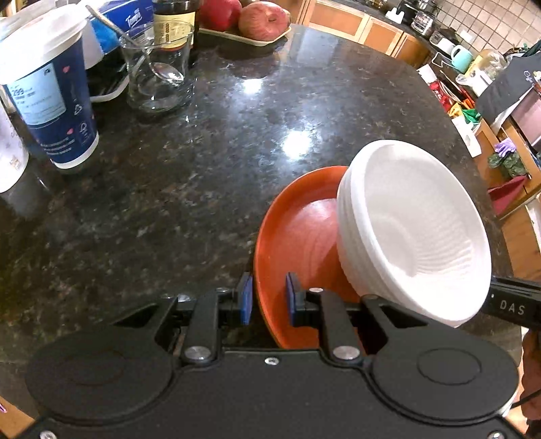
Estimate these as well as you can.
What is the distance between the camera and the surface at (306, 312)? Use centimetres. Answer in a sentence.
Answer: It's 9.7 centimeters away.
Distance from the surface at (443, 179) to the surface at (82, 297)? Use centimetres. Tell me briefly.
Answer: Roughly 27.8 centimeters.
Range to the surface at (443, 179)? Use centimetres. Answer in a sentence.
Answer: It's roughly 15.9 centimeters from the lens.
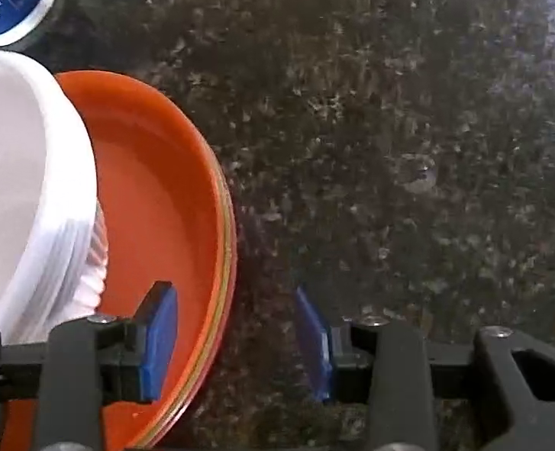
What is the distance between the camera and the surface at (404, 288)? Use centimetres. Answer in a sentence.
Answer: It's 20.0 centimeters away.
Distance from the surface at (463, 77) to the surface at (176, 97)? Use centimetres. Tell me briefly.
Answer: Roughly 13.3 centimeters.
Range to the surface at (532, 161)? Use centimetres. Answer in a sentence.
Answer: It's roughly 20.3 centimeters from the lens.
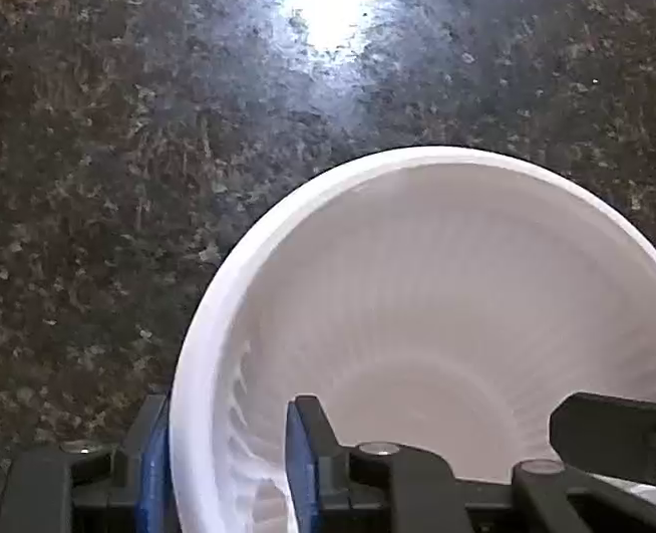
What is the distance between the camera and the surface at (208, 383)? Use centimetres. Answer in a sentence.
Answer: It's 13.3 centimeters away.
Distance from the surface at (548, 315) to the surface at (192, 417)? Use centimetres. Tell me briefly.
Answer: Roughly 10.3 centimeters.
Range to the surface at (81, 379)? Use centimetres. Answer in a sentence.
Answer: It's roughly 20.5 centimeters from the lens.
